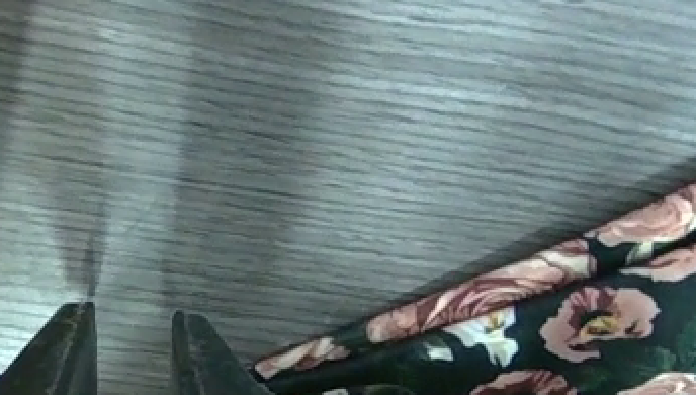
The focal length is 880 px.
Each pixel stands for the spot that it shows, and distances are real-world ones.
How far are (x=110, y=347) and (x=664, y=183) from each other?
3.89 inches

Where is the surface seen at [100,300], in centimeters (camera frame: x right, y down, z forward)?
(-4.4, 1.8, 14.9)

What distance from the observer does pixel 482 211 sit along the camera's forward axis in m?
0.155

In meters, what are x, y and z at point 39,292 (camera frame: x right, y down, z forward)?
(-0.053, 0.017, 0.145)

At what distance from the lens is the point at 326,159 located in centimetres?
14.1

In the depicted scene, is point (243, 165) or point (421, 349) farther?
point (421, 349)

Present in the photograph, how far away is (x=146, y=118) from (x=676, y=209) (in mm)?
86

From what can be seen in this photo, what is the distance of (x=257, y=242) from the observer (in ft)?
0.487

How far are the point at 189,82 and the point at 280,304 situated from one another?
0.049 meters

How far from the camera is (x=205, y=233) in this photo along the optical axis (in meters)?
0.145

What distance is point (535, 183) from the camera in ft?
0.503

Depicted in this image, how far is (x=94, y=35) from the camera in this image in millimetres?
119

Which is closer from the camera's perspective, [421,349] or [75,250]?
[75,250]

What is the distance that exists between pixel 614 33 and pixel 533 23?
1.3 cm

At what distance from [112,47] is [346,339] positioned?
72mm

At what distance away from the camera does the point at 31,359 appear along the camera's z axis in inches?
4.15

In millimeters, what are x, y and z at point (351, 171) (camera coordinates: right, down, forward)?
(0, -4, 143)

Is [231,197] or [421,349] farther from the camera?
[421,349]

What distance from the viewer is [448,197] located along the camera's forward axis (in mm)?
151

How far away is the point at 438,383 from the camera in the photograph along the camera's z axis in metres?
0.165

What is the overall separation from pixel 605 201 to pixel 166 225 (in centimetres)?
7.4
